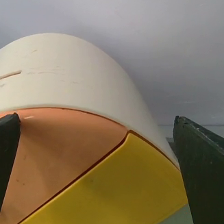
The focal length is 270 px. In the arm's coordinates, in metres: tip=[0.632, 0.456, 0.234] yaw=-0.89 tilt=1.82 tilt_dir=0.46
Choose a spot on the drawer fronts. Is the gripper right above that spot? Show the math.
Drawer fronts: pixel (105, 194)
Spot straight below the gripper: (110, 139)
Gap right in the picture ≈ -0.030 m
Gap up in the picture ≈ -0.005 m
Picture right, in the arm's axes = (cos(yaw), sin(yaw)) = (cos(-0.89), sin(-0.89)) = (0.629, -0.777)
Picture up, in the arm's axes = (-sin(yaw), cos(yaw)) = (0.777, 0.629)
Move = gap right × picture right + gap up × picture up = -0.030 × (0.629, -0.777) + (-0.005) × (0.777, 0.629) = (-0.023, 0.020) m
Goal = tip + move = (0.632, 0.456) + (-0.023, 0.020) = (0.609, 0.476) m
Length of the move = √((-0.023)² + 0.020²) = 0.030 m
Lined up (within 0.02 m)? 0.030 ≥ 0.02, so no
